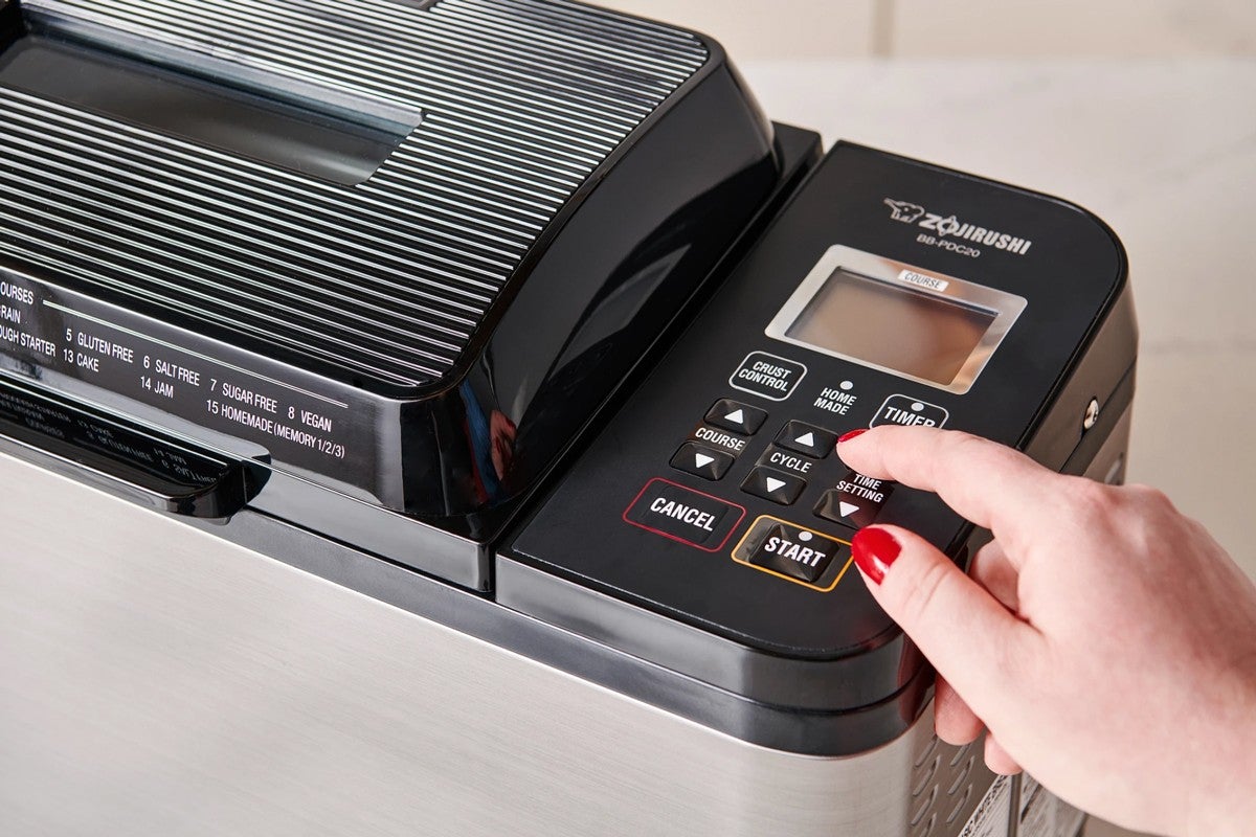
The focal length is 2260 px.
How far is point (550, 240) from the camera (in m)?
0.62
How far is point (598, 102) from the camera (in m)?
0.67
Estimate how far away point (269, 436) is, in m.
0.61
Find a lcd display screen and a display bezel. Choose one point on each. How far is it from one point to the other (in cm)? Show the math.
Lcd display screen: at (891, 327), depth ≈ 65.2 cm
Display bezel: at (904, 285), depth ≈ 66.3 cm
Gap across the image ≈ 1.4 cm
Depth gap = 66.3 − 65.2 = 1.1 cm
Total distance = √(gap across the image² + depth gap²) = √(1.4² + 1.1²) = 1.8 cm
